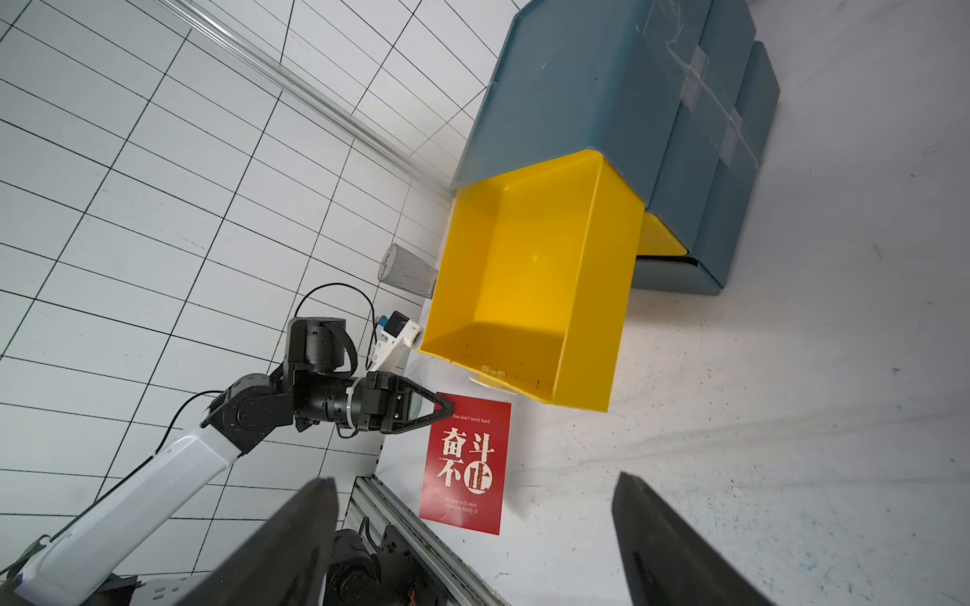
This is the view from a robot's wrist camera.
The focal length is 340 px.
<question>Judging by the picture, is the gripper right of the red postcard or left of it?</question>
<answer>Right.</answer>
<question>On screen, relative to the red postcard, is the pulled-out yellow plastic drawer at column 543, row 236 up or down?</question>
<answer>Up.</answer>
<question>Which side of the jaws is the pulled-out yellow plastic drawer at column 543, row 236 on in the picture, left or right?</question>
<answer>Right.</answer>
